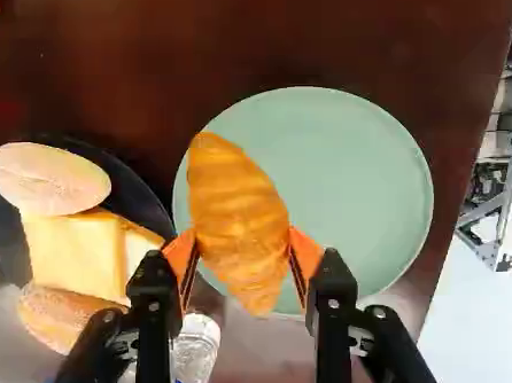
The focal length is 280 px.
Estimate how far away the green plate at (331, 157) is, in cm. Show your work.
True span ≈ 21.5 cm
Edges: (269, 91), (418, 251)
Span in pixels = √((418 − 269)² + (251 − 91)²) = 219 px
Depth = focal length × true span ÷ span in pixels = 280 × 21.5 ÷ 219 = 27.5 cm
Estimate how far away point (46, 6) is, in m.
0.244
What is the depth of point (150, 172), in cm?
29.7
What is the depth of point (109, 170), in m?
0.293
